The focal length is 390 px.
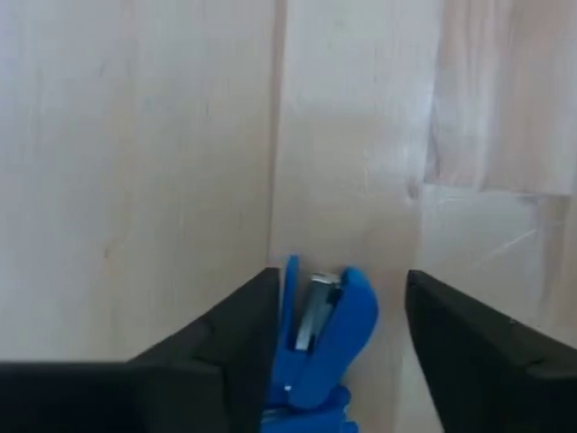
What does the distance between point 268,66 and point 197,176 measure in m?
0.04

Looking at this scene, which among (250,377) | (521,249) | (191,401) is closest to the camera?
(191,401)

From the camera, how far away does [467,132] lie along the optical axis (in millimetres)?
110

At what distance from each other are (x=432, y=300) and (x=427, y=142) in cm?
4.9

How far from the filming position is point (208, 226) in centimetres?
11.9

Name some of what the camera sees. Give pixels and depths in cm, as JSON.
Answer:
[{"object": "small blue stapler remover", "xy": [325, 319], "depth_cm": 10.8}]

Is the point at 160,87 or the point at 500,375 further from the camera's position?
the point at 160,87

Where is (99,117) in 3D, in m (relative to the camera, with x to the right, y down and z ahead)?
(-0.056, -0.029, 0.119)

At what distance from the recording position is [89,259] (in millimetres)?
124

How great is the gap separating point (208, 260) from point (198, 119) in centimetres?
4.2

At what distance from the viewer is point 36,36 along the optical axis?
11.8cm

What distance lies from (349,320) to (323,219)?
0.03 m

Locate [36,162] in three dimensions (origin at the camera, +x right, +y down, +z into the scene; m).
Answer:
(-0.076, -0.016, 0.122)

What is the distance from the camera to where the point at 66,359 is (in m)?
0.13

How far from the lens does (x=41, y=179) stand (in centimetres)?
12.2

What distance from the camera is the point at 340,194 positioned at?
115 mm

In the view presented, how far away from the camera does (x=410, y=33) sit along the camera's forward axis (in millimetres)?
109

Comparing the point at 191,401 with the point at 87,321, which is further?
the point at 87,321
